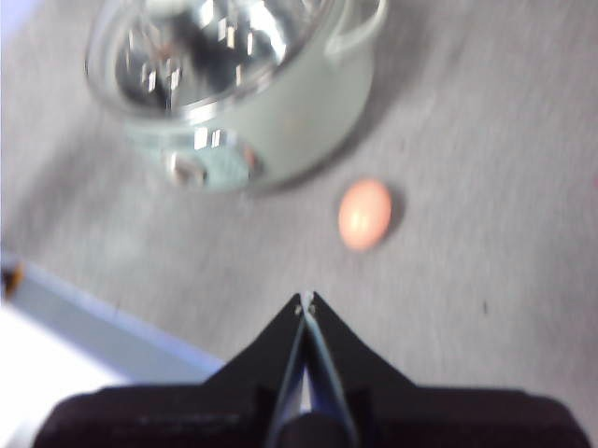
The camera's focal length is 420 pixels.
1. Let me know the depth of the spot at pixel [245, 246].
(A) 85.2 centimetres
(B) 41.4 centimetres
B
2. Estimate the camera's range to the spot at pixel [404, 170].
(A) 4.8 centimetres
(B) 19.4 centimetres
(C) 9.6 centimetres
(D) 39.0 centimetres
D
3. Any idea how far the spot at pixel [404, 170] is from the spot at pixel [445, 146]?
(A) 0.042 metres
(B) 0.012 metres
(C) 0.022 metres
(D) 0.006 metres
A
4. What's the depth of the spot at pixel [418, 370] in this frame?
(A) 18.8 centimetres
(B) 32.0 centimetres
B
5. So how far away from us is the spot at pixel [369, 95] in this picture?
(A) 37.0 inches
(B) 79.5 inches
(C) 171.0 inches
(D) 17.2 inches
D
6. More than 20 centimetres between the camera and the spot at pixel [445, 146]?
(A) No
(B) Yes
B
